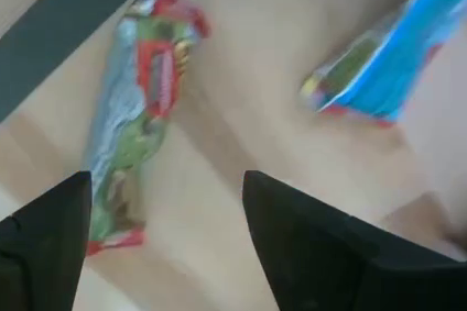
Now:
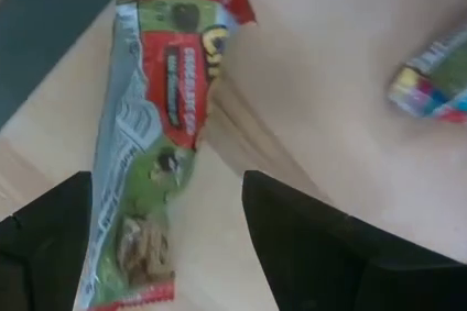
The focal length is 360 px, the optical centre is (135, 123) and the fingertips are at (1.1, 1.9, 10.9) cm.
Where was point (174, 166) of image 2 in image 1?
[152, 132]
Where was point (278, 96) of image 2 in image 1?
[225, 88]
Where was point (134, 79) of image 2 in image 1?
[128, 71]
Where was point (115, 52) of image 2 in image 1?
[113, 52]
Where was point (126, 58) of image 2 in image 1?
[122, 57]
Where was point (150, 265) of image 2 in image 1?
[128, 211]
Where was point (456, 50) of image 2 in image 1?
[341, 63]
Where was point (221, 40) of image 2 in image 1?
[189, 46]
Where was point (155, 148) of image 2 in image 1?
[139, 119]
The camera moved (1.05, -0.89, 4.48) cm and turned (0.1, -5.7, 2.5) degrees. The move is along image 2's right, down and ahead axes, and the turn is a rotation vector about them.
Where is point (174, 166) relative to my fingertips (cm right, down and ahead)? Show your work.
Same point in image 1: (152, 132)
Lens distortion: small
With the camera's turn undone = (152, 132) rotated by (-0.1, 5.7, -2.5) degrees = (189, 131)
Parallax in y = 131 - 166 = -35 px
Pixels from centre = 131 - 123 = 8 px
Depth = (focal length × move down - pixels from centre × move ahead) / parallax = (360 × (-0.89) - 8 × 4.48) / (-35) = (-320.4 - 35.84) / (-35) = -356.24 / (-35) = 10.2 cm
Right of the camera = (x - centre x) × depth / focal length = (174 - 135) × 10.2 / 360 = 1.1 cm
Down from the camera = (y - centre y) × depth / focal length = (166 - 123) × 10.2 / 360 = 1.2 cm
From the fingertips = (right, down, depth) - fingertips = (1.1, 1.2, 10.2) - (1.1, 1.9, 10.9) = (0.0, -0.7, -0.7) cm
Between the fingers? yes
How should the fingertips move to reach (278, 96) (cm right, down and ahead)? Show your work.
Same point in image 1: (225, 88)
Lens distortion: small
With the camera's turn undone = (225, 88) rotated by (-0.1, 5.7, -2.5) degrees = (262, 83)
Parallax in x = 262 - 278 = -16 px
Pixels from centre = 262 - 135 = 127 px
Depth = (focal length × move right - pixels from centre × move ahead) / parallax = (360 × 1.05 - 127 × 4.48) / (-16) = (378 - 568.96) / (-16) = -190.96 / (-16) = 11.9 cm
Right of the camera = (x - centre x) × depth / focal length = (278 - 135) × 11.9 / 360 = 4.7 cm
Down from the camera = (y - centre y) × depth / focal length = (96 - 123) × 11.9 / 360 = -0.9 cm
From the fingertips = (right, down, depth) - fingertips = (4.7, -0.9, 11.9) - (1.1, 1.9, 10.9) = (3.6, -2.8, 1.0) cm
Between the fingers? no
